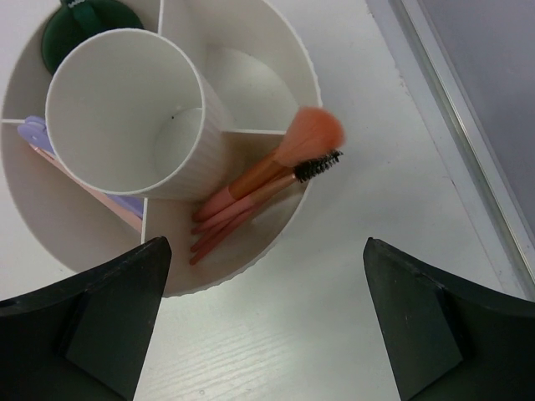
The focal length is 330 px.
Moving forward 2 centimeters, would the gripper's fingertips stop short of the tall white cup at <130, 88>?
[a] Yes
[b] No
a

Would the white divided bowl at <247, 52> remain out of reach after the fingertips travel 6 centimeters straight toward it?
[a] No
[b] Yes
b

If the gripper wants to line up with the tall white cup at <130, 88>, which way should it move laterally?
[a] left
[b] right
a

